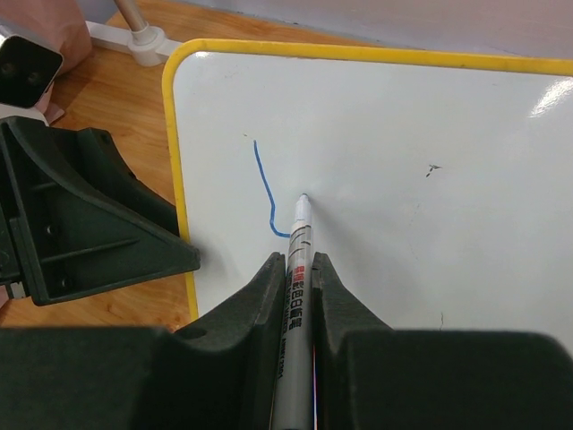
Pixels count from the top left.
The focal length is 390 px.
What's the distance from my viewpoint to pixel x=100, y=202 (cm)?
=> 20.4cm
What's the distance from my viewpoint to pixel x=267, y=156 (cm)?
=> 19.5cm
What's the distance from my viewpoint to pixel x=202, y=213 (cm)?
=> 21.9cm
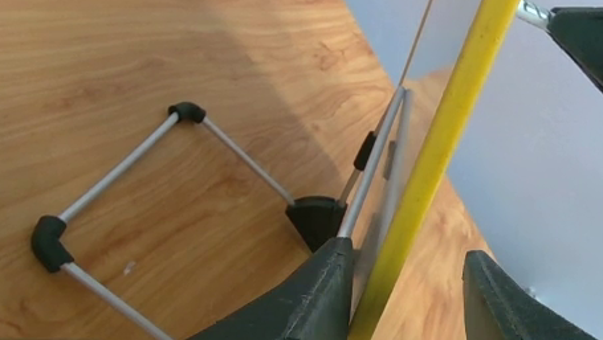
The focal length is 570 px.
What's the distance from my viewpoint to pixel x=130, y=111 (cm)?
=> 34.9cm
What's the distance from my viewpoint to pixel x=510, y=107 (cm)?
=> 75.4cm
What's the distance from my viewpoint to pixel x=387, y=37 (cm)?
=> 79.9cm
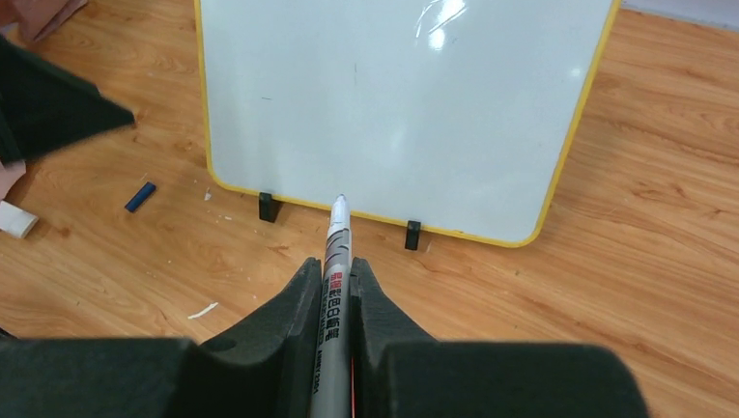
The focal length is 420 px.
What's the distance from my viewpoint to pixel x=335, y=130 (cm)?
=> 39.2cm
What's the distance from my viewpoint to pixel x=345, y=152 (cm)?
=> 40.1cm
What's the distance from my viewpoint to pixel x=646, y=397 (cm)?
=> 36.7cm
